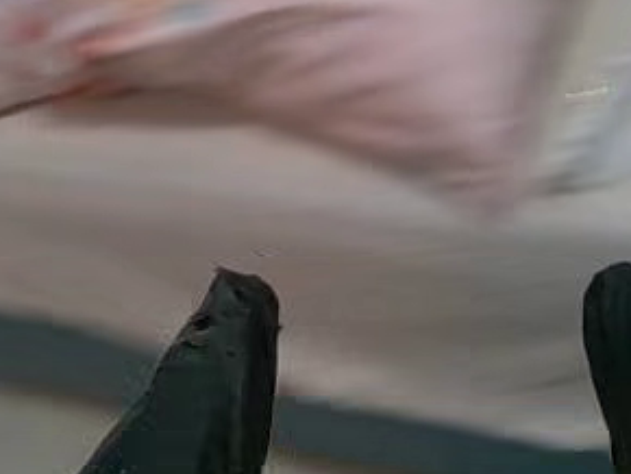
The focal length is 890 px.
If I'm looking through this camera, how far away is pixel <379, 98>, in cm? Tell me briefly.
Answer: 64.1cm, roughly.
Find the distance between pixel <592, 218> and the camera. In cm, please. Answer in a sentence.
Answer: I'd estimate 62.1cm.
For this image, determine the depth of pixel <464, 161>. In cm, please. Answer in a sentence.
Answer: Pixel <464, 161> sits about 62.2cm away.
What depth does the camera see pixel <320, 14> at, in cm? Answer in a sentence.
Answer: I'd say 64.7cm.
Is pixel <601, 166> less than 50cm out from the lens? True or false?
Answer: false
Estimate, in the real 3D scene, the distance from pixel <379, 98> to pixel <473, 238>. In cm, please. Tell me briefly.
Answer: Somewhere around 12.2cm.
